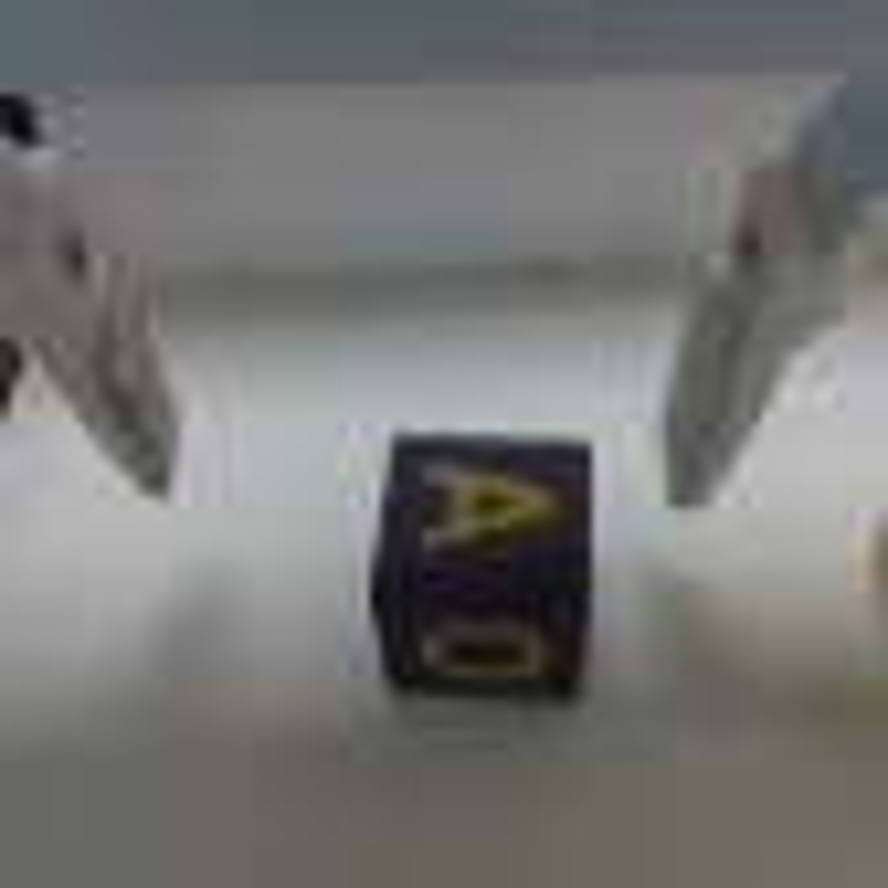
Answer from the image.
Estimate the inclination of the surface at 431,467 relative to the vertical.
89°
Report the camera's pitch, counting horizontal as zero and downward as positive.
52°
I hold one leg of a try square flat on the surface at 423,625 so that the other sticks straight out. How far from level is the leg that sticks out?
4°
